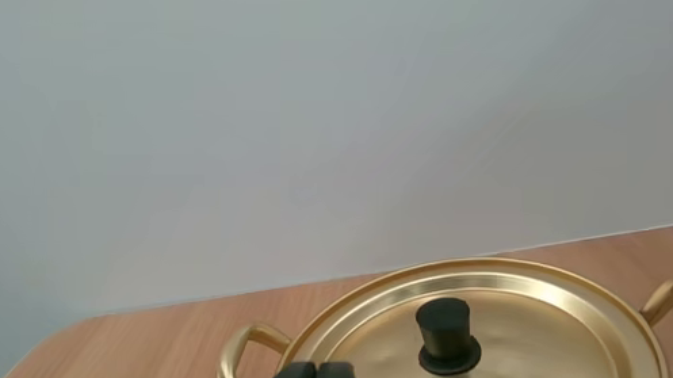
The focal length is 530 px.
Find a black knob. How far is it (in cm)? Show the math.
Pixel: (448, 335)
Endpoints: (445, 298), (451, 375)
Span in pixels = sqrt((451 - 445)^2 + (375 - 298)^2) = 77 px
True span ≈ 3.2 cm
Depth = focal length * true span / span in pixels = 530 * 3.2 / 77 = 22.0 cm
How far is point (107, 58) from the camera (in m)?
0.355
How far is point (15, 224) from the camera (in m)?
0.420
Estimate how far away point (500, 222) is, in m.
0.422
